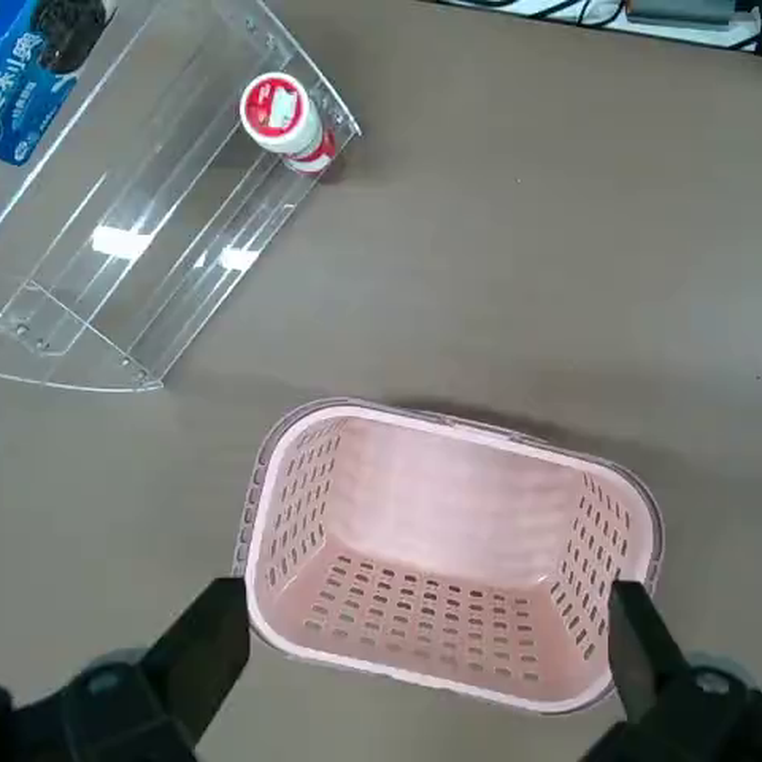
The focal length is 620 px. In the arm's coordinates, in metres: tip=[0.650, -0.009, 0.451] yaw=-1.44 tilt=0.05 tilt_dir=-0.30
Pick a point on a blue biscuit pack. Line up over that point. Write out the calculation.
Blue biscuit pack: at (23, 51)
Spot straight below the gripper: (451, 429)
Error right in the image ≈ -0.234 m
Error up in the image ≈ 0.225 m
Image right, in the arm's axes = (cos(yaw), sin(yaw)) = (cos(-1.44), sin(-1.44)) = (0.130, -0.991)
Image up, in the arm's axes = (-sin(yaw), cos(yaw)) = (0.991, 0.130)
Move = error right × image right + error up × image up = -0.234 × (0.130, -0.991) + 0.225 × (0.991, 0.130) = (0.193, 0.261) m
Goal = tip + move = (0.650, -0.009) + (0.193, 0.261) = (0.843, 0.252) m
Distance to move = √(0.193² + 0.261²) = 0.325 m
Lined up before moving (within 0.02 m)? 0.325 ≥ 0.02, so no
